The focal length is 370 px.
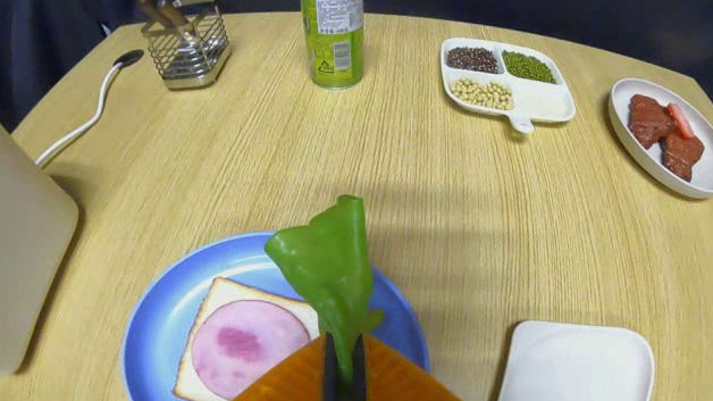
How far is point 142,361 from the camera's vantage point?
8.31 inches

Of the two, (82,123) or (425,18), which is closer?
(82,123)

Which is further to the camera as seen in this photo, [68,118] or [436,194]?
[68,118]

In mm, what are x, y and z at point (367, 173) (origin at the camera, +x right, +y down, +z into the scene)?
(10, -28, 333)

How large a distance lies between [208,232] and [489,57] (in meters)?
0.407

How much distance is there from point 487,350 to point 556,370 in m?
0.057

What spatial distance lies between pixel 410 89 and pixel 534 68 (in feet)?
0.557

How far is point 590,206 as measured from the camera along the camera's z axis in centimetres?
29.6

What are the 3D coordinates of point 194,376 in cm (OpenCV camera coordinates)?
(-10.1, 12.9, 19.6)

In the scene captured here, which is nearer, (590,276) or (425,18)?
(590,276)

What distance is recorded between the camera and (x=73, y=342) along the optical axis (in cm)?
23.1

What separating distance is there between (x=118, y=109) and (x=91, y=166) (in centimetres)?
11.6

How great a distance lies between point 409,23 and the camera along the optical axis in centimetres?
52.2

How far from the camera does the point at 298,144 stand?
36.1cm

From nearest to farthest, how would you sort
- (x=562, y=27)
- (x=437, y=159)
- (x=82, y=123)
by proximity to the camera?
1. (x=437, y=159)
2. (x=82, y=123)
3. (x=562, y=27)

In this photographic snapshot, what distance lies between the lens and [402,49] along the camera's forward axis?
467mm

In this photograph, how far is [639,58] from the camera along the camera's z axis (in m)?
0.492

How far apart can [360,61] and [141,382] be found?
1.338ft

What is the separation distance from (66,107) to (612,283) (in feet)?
2.405

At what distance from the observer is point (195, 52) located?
0.385 m

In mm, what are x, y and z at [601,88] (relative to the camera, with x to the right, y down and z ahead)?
(336, -172, 408)

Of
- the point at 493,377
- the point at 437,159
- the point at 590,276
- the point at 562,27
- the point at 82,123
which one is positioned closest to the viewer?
the point at 493,377

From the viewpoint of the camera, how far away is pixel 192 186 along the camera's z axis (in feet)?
1.092
